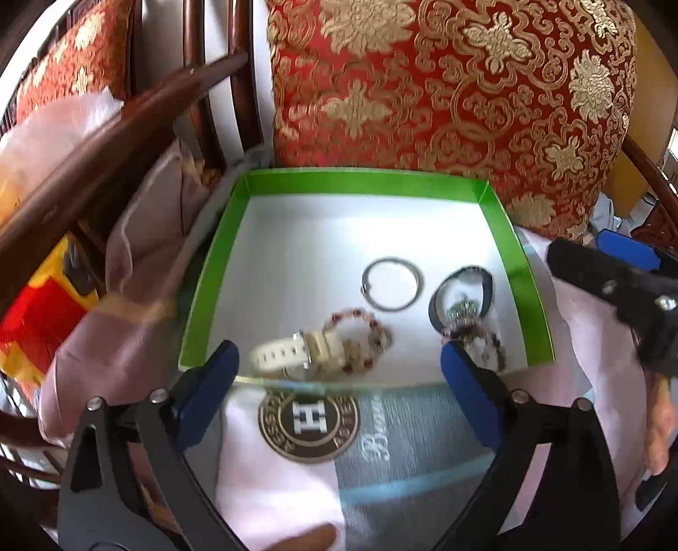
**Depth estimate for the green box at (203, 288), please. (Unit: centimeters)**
18.0cm

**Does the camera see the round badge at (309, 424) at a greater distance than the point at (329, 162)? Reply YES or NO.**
NO

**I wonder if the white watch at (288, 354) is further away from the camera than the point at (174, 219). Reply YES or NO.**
NO

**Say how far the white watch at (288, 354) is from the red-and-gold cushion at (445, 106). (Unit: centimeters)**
23.1cm

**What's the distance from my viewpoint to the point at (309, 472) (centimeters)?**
15.6cm

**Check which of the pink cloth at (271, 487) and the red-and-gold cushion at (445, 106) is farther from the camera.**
the red-and-gold cushion

